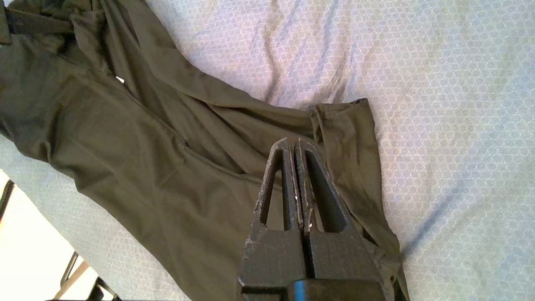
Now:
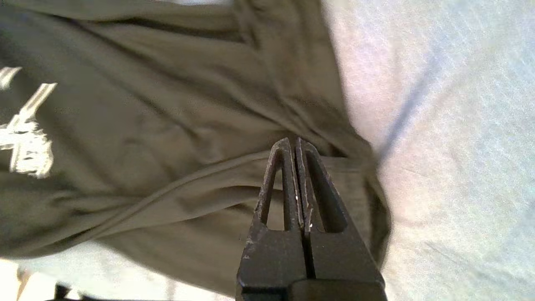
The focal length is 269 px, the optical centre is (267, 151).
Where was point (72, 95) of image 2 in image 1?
[182, 146]
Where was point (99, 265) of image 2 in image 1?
[152, 280]
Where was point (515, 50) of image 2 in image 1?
out of view
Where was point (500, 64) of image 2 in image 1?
[523, 197]
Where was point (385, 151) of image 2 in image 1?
[411, 248]
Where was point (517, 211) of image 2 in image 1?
out of view
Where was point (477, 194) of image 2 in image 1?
out of view
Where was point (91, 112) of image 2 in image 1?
[190, 161]
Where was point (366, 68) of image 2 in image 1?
[404, 175]
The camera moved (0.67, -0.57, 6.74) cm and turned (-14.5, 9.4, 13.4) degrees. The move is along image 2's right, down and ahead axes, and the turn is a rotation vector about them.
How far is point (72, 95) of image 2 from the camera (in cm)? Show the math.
Same point in image 1: (182, 146)
Lens distortion: small
Corrected for the turn = (182, 146) rotated by (14.5, -9.4, -13.4) degrees = (120, 102)
Parallax in x = 120 − 72 = 48 px
Pixels from centre = 120 − 267 = -147 px
Depth = (focal length × move right − pixels from centre × move ahead) ÷ parallax = (269 × 0.67 − (-147) × 6.74) ÷ 48 = (180.23 − (-990.78)) ÷ 48 = 1171.01 ÷ 48 = 24.4 cm
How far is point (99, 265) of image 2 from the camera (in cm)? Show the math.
Same point in image 1: (152, 280)
Lens distortion: small
Corrected for the turn = (152, 280) rotated by (14.5, -9.4, -13.4) degrees = (136, 237)
Parallax in x = 136 − 99 = 37 px
Pixels from centre = 136 − 267 = -131 px
Depth = (focal length × move right − pixels from centre × move ahead) ÷ parallax = (269 × 0.67 − (-131) × 6.74) ÷ 37 = (180.23 − (-882.94)) ÷ 37 = 1063.17 ÷ 37 = 28.7 cm
